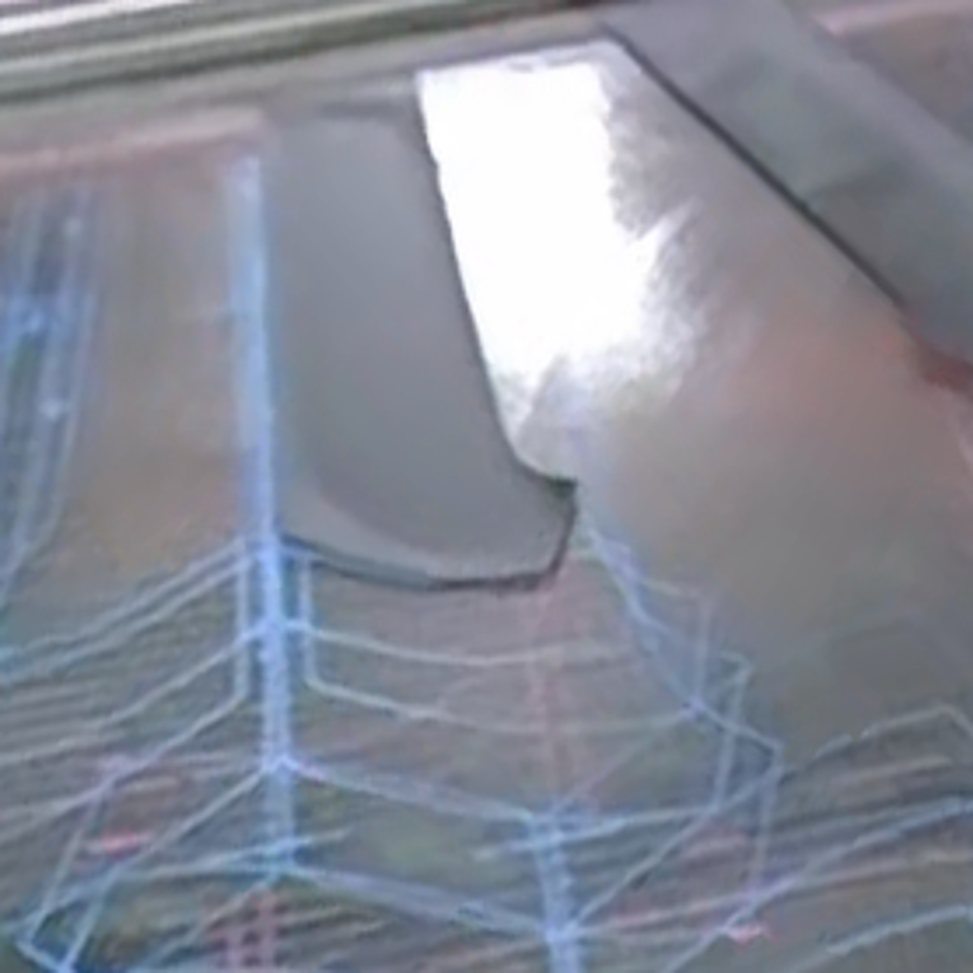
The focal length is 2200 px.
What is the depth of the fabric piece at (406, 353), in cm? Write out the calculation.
Edges: (403, 107), (430, 584)
Actual size ≈ 22.2 cm
Size in the image = √((430 − 403)² + (584 − 107)²) = 478 px
Distance from the camera = focal length × actual size ÷ size in the image = 2200 × 22.2 ÷ 478 = 102.2 cm
